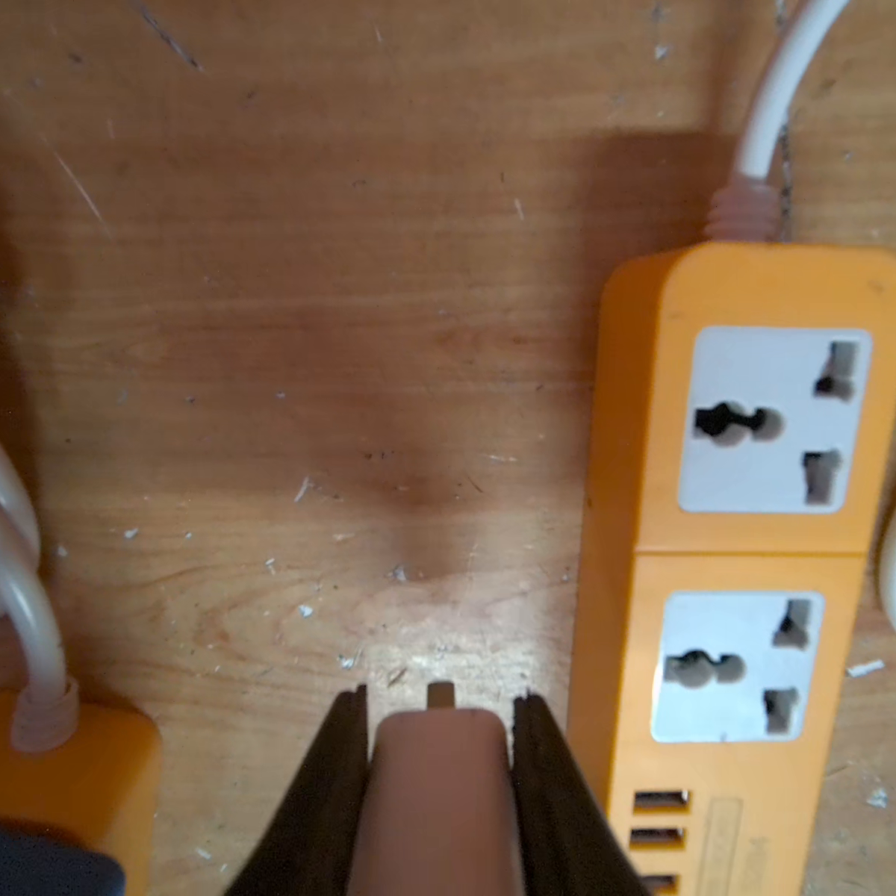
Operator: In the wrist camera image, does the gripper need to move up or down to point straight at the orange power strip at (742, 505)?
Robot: up
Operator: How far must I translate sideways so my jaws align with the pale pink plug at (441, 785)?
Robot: right 0.001 m
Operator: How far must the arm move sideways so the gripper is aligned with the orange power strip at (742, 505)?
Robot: right 0.062 m
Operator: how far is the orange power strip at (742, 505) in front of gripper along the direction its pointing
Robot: roughly 0.022 m
